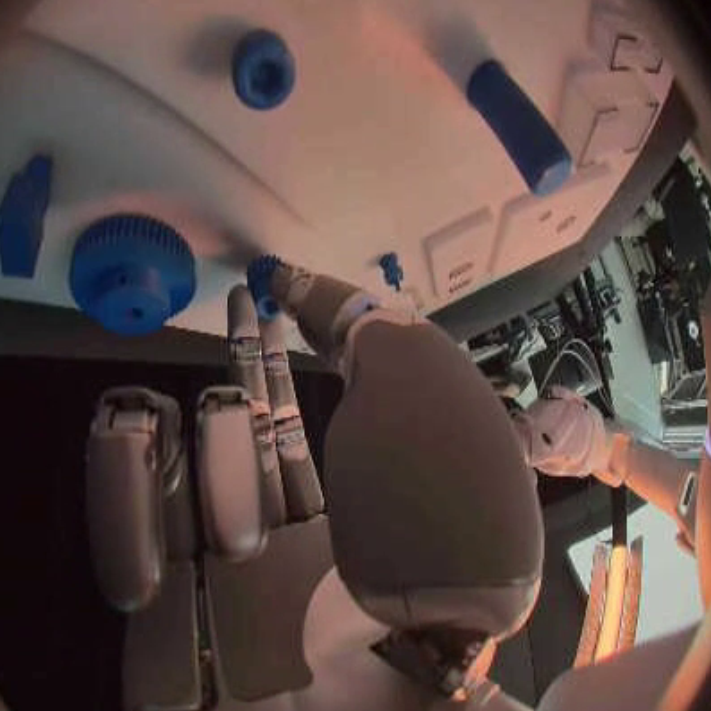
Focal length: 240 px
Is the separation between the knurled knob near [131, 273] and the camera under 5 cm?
no
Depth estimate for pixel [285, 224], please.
around 10.7 cm
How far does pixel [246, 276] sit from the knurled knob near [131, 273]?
around 6.7 cm
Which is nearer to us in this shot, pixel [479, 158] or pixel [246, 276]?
pixel [479, 158]
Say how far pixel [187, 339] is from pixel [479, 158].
around 21.4 cm
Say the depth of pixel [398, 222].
around 13.7 cm
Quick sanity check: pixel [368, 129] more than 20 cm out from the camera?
no
